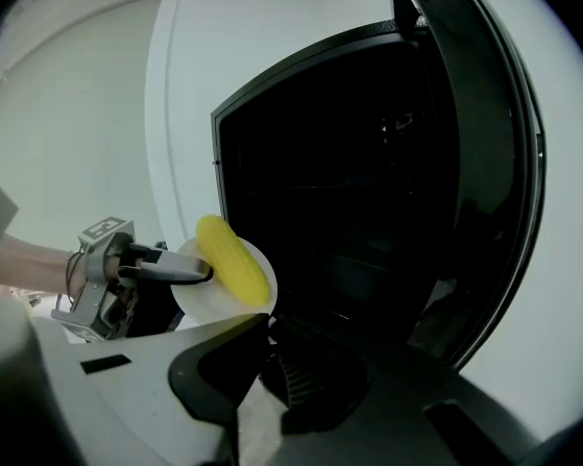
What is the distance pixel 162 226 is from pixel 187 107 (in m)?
0.548

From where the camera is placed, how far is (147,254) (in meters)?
0.137

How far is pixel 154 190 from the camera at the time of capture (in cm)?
54.8

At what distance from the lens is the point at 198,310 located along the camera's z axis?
124 millimetres

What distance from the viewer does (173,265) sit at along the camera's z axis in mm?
141

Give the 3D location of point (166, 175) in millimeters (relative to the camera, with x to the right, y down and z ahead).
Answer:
(-542, -258, 551)

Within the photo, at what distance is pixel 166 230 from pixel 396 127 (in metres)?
0.855

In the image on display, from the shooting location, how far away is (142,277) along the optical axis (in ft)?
0.399

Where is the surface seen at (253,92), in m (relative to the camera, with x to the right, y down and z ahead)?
(-0.052, -0.212, 0.187)

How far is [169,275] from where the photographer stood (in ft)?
0.432

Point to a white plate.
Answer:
(202,298)

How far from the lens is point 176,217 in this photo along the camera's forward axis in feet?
2.022

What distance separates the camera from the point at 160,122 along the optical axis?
1.550 ft
